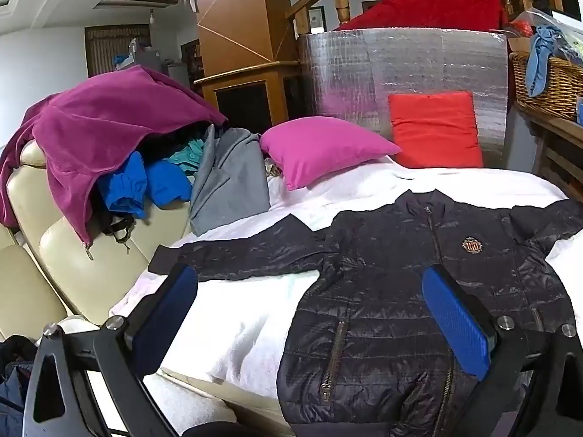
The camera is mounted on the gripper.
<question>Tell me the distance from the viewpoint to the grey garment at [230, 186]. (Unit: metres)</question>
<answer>0.824 m.</answer>
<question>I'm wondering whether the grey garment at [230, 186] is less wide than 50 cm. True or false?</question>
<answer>True.</answer>
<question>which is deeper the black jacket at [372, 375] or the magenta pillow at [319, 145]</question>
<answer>The magenta pillow.</answer>
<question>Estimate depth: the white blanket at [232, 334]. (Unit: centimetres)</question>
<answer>39.9 cm.</answer>
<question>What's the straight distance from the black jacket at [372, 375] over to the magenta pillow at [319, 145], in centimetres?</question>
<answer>62.8 cm.</answer>
